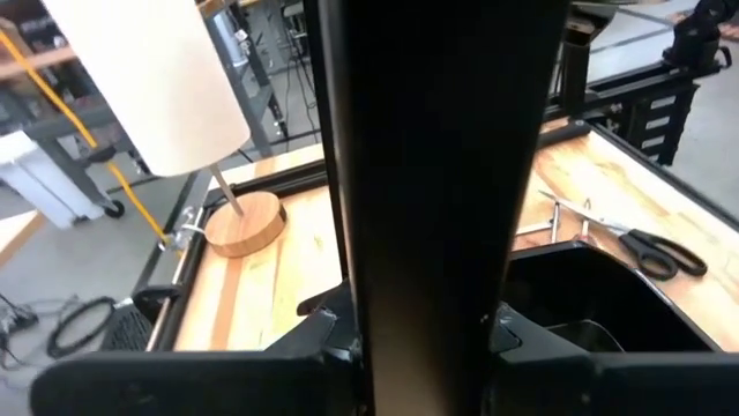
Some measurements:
Tell me the distance from the camera to the point at (307, 229). Say it as you would aloud.
sixty-two centimetres
How much farther than the point at (492, 350) is the point at (73, 24) from the camera? Say it as you would aloud.
thirty-seven centimetres
The point at (408, 87) or the point at (323, 239): which one is nearer the camera?
the point at (408, 87)
I want to know how far the point at (352, 210) is from the camera. Say it as you would aloud.
five centimetres
Find the distance between the point at (29, 303) and the camera. Say it as you would aloud.
two hundred twenty-seven centimetres
How far apart, point to point, are the point at (73, 24) and the point at (492, 350)? Say it as you would aloud.
fifty-seven centimetres
